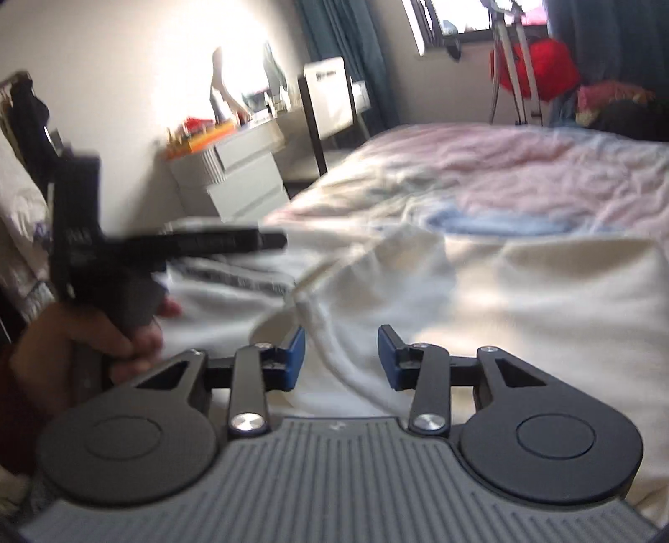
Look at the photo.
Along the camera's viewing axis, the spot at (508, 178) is 42.4 centimetres out.
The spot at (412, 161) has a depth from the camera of 53.9 centimetres.
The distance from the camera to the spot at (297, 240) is 38.8 centimetres.
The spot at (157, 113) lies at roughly 121.8 centimetres from the camera.
